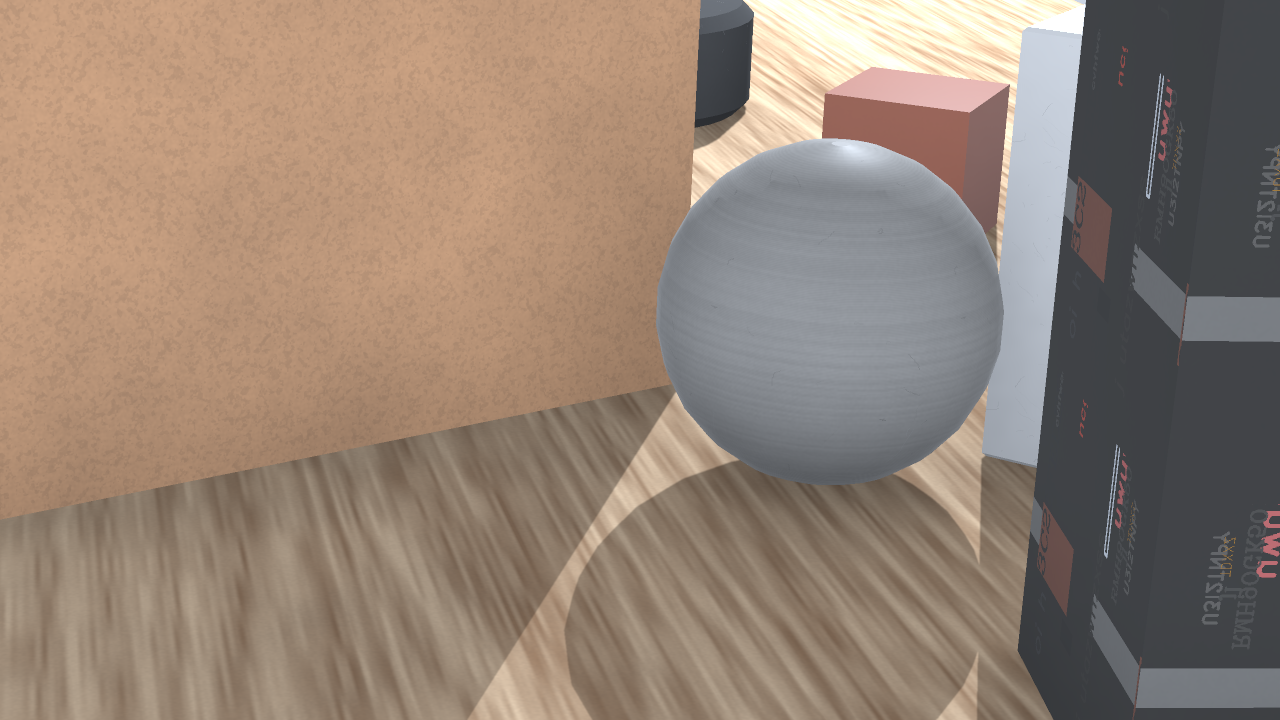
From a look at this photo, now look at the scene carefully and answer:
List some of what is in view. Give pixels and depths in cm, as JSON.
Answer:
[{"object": "ball", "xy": [830, 312], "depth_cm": 40.4}]

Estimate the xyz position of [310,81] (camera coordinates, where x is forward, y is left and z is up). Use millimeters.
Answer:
(421, 61, 52)

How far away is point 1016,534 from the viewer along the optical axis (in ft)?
1.39

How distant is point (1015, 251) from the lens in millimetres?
444

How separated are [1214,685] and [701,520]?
0.432 feet

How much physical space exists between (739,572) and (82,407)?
0.12 m

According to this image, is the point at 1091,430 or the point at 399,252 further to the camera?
the point at 399,252

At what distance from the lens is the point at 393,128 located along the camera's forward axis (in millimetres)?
434

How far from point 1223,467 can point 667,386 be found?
20.4cm

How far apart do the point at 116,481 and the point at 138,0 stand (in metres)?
0.09

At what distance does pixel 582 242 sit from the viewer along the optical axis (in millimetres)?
468

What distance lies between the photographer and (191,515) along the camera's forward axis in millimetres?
416

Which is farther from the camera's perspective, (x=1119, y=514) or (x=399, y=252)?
(x=399, y=252)

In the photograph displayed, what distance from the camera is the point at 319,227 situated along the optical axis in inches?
16.98

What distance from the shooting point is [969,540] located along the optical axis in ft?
1.38

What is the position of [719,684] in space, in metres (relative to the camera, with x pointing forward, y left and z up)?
(0.362, -0.013, -0.052)

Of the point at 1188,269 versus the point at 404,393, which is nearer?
the point at 1188,269

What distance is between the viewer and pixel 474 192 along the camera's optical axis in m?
0.45
